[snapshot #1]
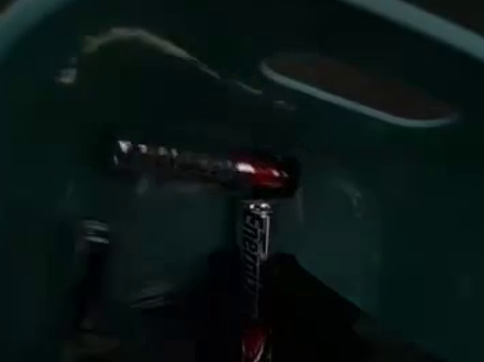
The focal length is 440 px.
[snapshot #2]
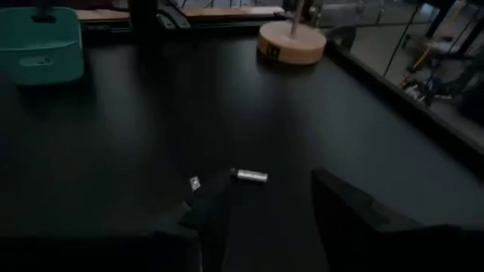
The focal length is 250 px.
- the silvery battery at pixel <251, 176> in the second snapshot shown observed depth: 27.3 cm
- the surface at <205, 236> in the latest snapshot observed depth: 6.3 cm
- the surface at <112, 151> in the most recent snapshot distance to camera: 27.8 cm
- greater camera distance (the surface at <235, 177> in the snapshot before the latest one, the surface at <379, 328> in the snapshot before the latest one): the surface at <235, 177> in the snapshot before the latest one
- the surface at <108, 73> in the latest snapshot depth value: 39.0 cm
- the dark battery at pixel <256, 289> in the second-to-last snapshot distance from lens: 9.8 cm
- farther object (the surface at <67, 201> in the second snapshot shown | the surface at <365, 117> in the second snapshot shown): the surface at <365, 117> in the second snapshot shown
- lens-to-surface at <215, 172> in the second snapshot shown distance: 27.4 cm
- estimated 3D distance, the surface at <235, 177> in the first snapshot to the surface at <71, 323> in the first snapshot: 5.0 cm
